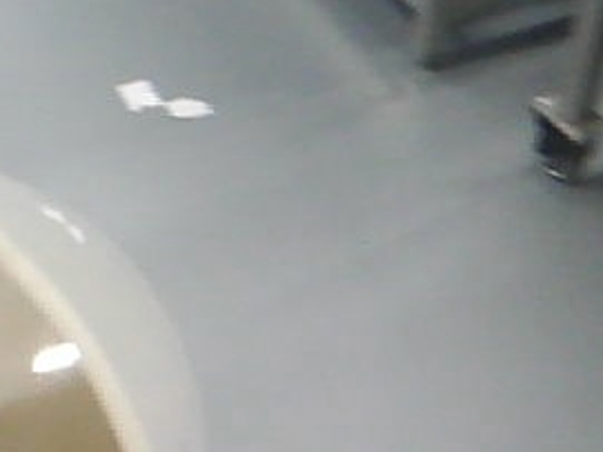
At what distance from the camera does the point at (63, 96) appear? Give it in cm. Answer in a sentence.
Along the camera's viewing axis, the point at (63, 96) is 163.8cm out.
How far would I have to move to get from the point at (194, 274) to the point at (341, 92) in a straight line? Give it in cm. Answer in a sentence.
Going straight from the point at (194, 274) to the point at (341, 92) covers 42.2cm.
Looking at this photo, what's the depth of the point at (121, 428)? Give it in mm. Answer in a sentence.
Relative to the camera, the point at (121, 428) sits at a depth of 112mm.
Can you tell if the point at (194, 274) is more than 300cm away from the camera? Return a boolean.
False
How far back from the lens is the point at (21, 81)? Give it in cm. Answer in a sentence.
Seen from the camera, the point at (21, 81) lies at a depth of 166.0cm.
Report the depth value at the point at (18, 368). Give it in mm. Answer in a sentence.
Looking through the camera, the point at (18, 368) is about 197mm away.
